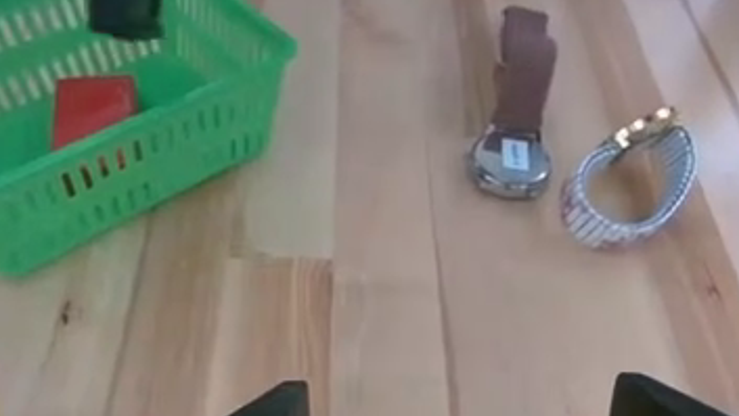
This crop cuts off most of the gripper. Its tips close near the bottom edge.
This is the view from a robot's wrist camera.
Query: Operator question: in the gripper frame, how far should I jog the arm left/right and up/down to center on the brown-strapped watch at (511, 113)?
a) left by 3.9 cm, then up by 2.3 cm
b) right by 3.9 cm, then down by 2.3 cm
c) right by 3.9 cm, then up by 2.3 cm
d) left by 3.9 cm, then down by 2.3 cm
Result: c
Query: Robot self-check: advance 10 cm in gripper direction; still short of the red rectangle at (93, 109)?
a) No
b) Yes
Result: b
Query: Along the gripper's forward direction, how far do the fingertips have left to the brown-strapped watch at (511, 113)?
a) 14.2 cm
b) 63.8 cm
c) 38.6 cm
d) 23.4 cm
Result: d
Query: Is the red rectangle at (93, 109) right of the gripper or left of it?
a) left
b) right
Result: a
